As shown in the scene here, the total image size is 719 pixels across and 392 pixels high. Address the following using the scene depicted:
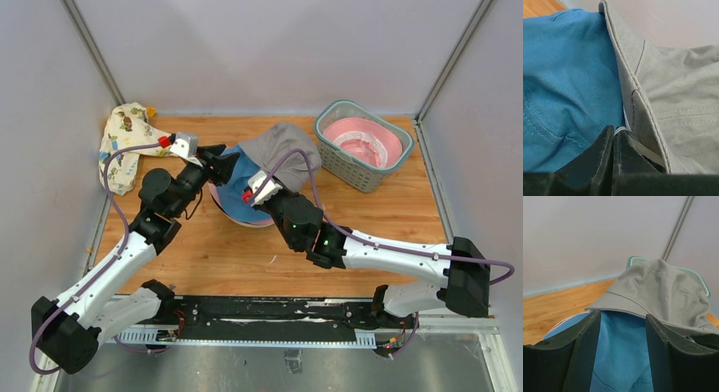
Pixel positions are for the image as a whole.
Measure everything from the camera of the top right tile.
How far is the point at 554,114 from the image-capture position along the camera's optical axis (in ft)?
0.558

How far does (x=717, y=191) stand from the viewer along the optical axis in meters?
0.032

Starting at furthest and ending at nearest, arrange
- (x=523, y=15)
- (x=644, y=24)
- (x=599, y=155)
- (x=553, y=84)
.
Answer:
(x=644, y=24) → (x=523, y=15) → (x=553, y=84) → (x=599, y=155)

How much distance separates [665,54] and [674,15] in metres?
0.423

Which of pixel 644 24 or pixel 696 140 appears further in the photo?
pixel 644 24

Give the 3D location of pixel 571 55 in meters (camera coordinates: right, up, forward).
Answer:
(-0.038, 0.032, 0.186)

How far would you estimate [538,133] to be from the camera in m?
0.173

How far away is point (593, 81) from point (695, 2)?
484 mm

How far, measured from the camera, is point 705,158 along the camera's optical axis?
17.5cm

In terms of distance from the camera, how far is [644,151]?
0.134 m

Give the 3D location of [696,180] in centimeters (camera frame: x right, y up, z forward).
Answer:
(1.0, -1.1, 3.3)

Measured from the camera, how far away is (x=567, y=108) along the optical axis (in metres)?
0.169

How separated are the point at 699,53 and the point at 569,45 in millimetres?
122

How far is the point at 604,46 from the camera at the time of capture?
20.3 centimetres

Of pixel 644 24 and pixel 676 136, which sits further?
pixel 644 24

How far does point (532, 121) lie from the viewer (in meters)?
0.173

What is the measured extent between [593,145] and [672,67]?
5.19 inches
